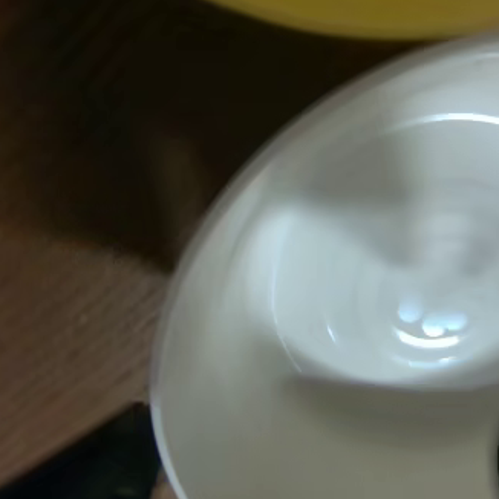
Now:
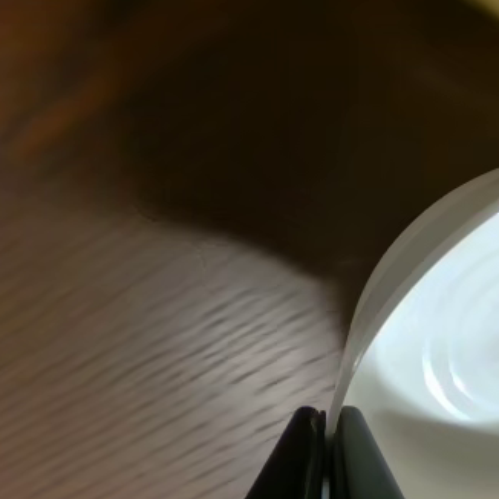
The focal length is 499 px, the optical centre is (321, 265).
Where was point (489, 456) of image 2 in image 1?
[366, 439]
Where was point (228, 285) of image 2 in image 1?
[73, 296]
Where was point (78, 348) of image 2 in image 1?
out of view
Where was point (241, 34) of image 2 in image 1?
[18, 41]
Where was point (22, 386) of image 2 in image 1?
out of view
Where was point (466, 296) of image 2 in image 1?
[307, 281]
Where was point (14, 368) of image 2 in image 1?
out of view
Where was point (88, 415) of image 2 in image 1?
out of view
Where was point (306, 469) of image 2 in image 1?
on the gripper
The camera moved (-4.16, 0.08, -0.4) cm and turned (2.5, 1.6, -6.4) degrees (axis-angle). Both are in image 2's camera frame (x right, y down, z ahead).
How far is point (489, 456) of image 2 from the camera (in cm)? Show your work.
Same point in image 1: (366, 439)
Lens distortion: small
Without the rotation = (366, 439) rotated by (-2.5, -1.6, 6.4) degrees = (331, 467)
Parallax in x = 331 - 489 = -158 px
Pixels from centre = 331 - 321 = 10 px
Depth = (focal length × move right - pixels from centre × move ahead) / parallax = (499 × (-4.16) - 10 × (-0.4)) / (-158) = (-2075.84 - (-4)) / (-158) = -2071.84 / (-158) = 13.1 cm
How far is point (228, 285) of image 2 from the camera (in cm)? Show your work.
Same point in image 1: (73, 296)
Lens distortion: small
Without the rotation = (73, 296) rotated by (-2.5, -1.6, 6.4) degrees = (52, 289)
Parallax in x = 52 - 228 = -176 px
Pixels from centre = 52 - 321 = -269 px
Depth = (focal length × move right - pixels from centre × move ahead) / parallax = (499 × (-4.16) - (-269) × (-0.4)) / (-176) = (-2075.84 - 107.6) / (-176) = -2183.44 / (-176) = 12.4 cm
